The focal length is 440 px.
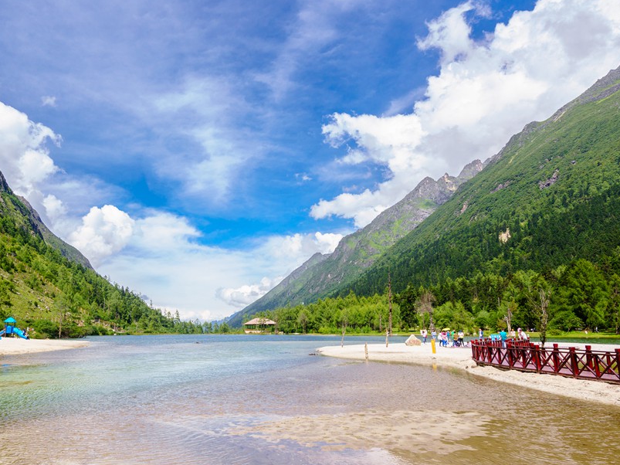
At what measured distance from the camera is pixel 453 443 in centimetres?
1661

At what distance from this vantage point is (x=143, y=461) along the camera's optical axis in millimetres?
13320

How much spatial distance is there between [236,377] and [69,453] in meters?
27.5

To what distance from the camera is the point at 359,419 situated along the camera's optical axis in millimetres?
20771

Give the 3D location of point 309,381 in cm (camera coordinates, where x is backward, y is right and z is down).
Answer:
(-3677, -45, 1259)

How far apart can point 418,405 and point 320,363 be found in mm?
33953

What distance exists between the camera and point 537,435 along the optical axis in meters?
18.2

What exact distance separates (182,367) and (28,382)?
64.9 ft

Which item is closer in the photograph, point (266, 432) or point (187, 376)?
point (266, 432)

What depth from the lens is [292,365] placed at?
177ft

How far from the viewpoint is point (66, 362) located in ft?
176

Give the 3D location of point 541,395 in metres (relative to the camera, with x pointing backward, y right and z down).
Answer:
(-29.28, 13.72, 10.06)

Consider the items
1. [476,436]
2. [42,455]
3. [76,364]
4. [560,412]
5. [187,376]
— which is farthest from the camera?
[76,364]

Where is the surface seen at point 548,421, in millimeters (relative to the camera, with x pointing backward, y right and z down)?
(-21090, 10165, 8389)

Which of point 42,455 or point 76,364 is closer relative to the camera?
point 42,455

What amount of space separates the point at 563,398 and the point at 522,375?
32.6 feet

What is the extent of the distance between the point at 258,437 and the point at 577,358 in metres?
26.7

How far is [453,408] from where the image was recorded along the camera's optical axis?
79.2ft

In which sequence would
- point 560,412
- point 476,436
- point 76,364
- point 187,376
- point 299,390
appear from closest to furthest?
point 476,436, point 560,412, point 299,390, point 187,376, point 76,364

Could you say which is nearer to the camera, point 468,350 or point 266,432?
point 266,432

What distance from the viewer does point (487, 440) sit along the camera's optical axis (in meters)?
17.2

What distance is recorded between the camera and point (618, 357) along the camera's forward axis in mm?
29488

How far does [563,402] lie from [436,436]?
12.7 m
